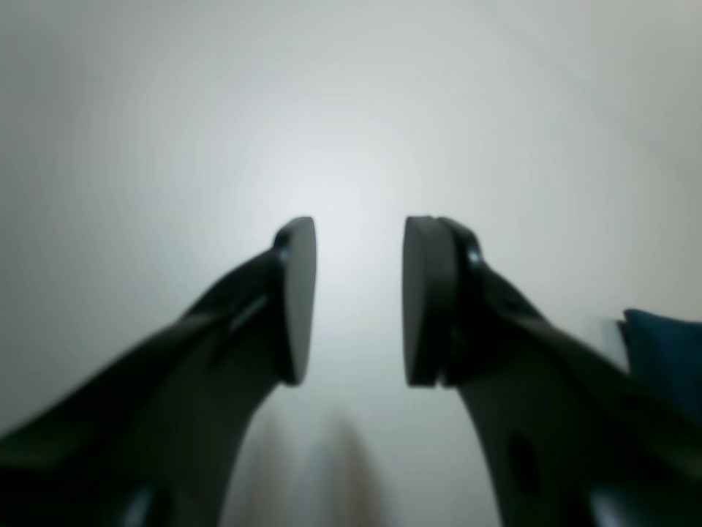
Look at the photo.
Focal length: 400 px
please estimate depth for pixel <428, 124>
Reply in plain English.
Pixel <428, 124> has a depth from the camera of 272 millimetres.

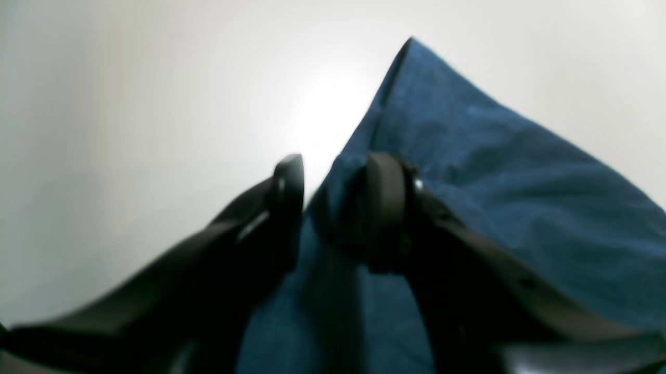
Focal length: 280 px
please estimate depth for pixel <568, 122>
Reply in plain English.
Pixel <568, 122> has a depth from the camera of 204 millimetres.

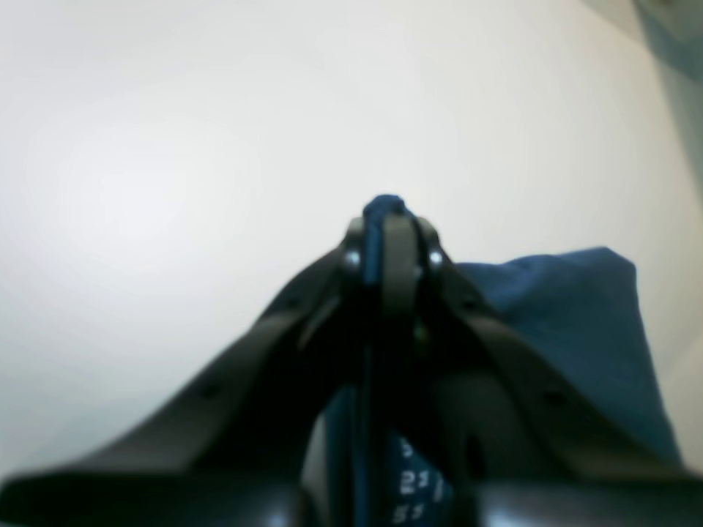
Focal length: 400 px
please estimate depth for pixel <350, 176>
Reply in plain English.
Pixel <350, 176> has a depth from the camera of 245 millimetres.

